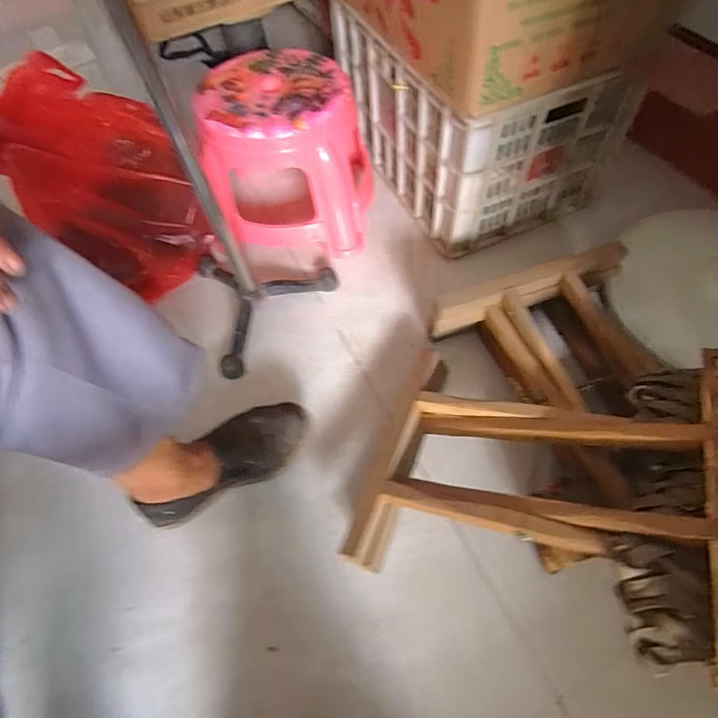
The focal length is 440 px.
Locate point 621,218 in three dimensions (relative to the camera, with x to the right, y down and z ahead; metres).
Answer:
(0.522, -0.280, 0.852)

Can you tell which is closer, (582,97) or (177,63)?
(582,97)

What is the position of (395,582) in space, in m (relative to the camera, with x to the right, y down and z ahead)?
(0.047, 0.284, 0.556)

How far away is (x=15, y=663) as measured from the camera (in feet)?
1.803

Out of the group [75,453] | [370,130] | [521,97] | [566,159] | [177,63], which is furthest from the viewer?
[177,63]

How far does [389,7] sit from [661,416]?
0.676m

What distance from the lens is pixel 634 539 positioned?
0.404 m

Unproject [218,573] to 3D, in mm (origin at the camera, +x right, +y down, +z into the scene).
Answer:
(-185, 281, 581)

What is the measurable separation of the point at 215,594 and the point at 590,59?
849mm

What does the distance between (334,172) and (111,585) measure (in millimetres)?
700

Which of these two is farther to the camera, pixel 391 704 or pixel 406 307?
pixel 406 307

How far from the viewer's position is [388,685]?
50.0 centimetres

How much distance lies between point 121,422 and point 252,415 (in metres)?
0.231

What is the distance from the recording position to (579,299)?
0.638m

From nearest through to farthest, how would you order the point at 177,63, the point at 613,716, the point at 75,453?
the point at 75,453
the point at 613,716
the point at 177,63

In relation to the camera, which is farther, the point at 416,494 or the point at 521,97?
the point at 521,97

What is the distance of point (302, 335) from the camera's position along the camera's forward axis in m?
0.753

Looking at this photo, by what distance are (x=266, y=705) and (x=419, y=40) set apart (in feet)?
2.850

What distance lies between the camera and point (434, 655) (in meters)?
0.514

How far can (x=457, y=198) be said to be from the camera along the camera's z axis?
71.3 cm

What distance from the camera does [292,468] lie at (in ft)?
2.093

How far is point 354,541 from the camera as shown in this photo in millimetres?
502

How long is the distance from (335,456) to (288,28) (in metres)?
1.213
